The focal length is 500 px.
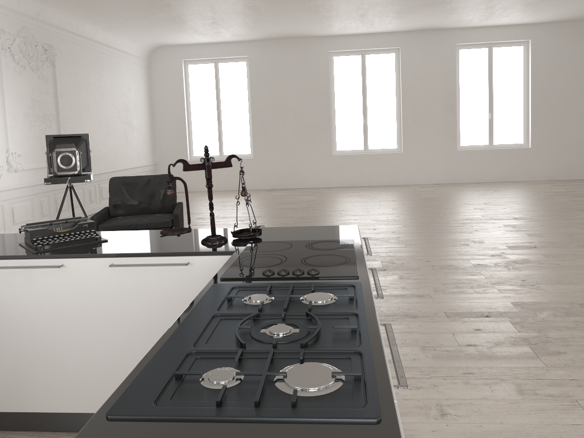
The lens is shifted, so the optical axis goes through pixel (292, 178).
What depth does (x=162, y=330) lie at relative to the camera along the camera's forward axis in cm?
237

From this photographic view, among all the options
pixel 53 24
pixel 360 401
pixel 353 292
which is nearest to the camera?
pixel 360 401

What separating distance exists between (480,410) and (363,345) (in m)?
1.68

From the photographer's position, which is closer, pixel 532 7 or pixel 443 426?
pixel 443 426

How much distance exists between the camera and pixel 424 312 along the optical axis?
3879 millimetres

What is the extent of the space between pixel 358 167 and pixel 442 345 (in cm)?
978

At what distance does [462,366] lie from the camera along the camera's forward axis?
297cm

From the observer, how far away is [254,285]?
174 centimetres

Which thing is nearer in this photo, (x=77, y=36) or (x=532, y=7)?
(x=77, y=36)

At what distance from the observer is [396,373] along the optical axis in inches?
46.5

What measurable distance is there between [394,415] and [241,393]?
0.31m

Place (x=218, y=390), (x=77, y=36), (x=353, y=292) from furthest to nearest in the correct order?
(x=77, y=36)
(x=353, y=292)
(x=218, y=390)

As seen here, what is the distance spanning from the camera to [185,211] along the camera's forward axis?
32.1 feet

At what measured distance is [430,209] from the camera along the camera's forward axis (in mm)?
8755

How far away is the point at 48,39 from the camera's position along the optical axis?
28.2 ft

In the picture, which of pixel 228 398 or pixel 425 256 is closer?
pixel 228 398

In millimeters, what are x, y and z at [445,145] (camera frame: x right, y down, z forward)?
(3865, -843, 12678)

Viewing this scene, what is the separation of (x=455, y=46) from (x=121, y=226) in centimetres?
983

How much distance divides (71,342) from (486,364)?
2.30 meters

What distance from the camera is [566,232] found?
6448 mm

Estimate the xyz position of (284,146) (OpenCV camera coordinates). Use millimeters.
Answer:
(-185, -824, 13059)

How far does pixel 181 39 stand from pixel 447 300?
10058 mm

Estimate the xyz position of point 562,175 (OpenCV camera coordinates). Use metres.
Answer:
(6.69, -0.07, 12.49)
